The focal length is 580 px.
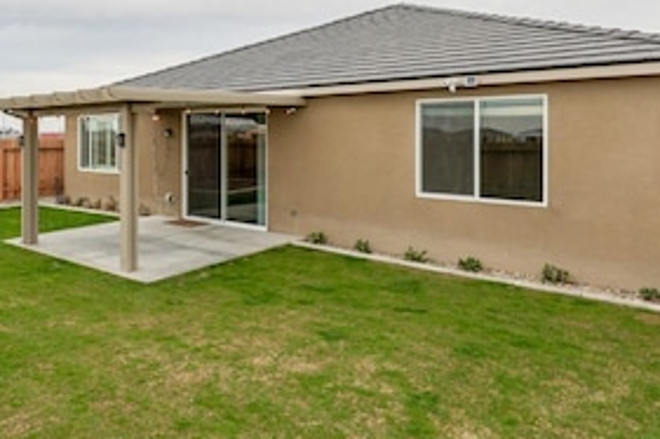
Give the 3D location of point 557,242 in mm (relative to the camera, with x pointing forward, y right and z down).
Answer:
(8846, 2998, 203)

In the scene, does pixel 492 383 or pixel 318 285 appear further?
pixel 318 285

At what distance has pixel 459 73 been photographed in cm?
886

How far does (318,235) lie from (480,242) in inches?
112

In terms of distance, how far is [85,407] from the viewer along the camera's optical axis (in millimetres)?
4432

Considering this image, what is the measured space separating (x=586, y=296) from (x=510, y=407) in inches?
148

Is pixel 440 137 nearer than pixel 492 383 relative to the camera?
No

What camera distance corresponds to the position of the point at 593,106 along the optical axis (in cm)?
835

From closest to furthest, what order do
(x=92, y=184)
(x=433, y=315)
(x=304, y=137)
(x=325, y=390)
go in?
1. (x=325, y=390)
2. (x=433, y=315)
3. (x=304, y=137)
4. (x=92, y=184)

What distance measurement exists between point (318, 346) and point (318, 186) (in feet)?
16.9

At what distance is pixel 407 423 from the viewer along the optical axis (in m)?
4.60

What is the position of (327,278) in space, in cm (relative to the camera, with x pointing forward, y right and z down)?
(858, -12, 75)

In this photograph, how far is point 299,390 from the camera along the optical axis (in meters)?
5.00

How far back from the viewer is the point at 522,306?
772cm

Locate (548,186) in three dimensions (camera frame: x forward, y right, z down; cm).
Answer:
(877, 292, -56)

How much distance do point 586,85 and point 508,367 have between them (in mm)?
4434

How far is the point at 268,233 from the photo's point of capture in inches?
450

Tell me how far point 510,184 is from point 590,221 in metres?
1.07

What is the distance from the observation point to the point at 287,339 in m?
6.14

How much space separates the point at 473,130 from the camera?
9.11m

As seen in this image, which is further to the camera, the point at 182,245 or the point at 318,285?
the point at 182,245

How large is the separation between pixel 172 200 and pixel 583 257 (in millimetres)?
8101

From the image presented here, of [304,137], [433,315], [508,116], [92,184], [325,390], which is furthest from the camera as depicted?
[92,184]
